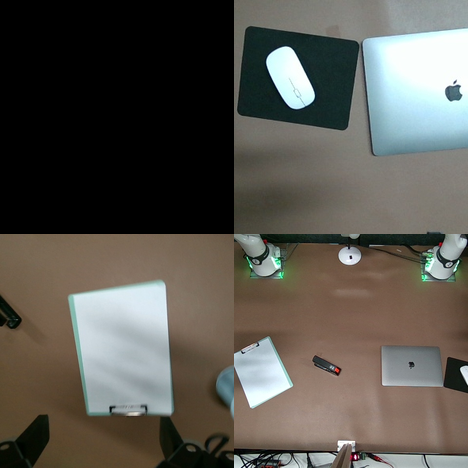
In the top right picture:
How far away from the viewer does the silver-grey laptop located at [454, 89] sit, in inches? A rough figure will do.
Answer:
The silver-grey laptop located at [454, 89] sits about 21 inches away.
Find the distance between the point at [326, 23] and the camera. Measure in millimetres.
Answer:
About 546 millimetres from the camera.
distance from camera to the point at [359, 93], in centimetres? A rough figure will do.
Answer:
56 centimetres.
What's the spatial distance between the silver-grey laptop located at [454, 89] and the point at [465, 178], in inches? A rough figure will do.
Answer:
Looks like 7 inches.
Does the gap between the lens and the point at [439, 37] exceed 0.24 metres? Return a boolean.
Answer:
true
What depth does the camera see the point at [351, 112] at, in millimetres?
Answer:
559 millimetres.
